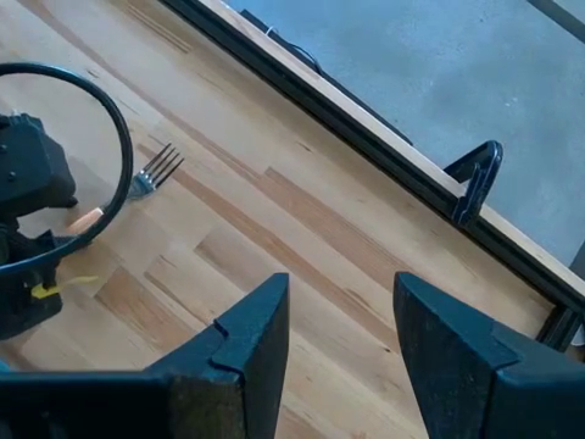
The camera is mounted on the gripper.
The camera is separated from the spot at pixel (x=366, y=259) by 402 millimeters.
Seen from the camera, the spot at pixel (x=393, y=326) lies at a depth of 392 millimeters.
In this image, the depth of the spot at pixel (x=183, y=215) is roughly 397 millimeters.
A string stretched from the spot at pixel (x=547, y=323) to the spot at pixel (x=574, y=96) would measure 1430 millimeters.
Comparing the spot at pixel (x=28, y=23) with the spot at pixel (x=574, y=96), the object at greater depth is the spot at pixel (x=574, y=96).
In this image, the depth of the spot at pixel (x=219, y=304) is roughly 385 millimeters.
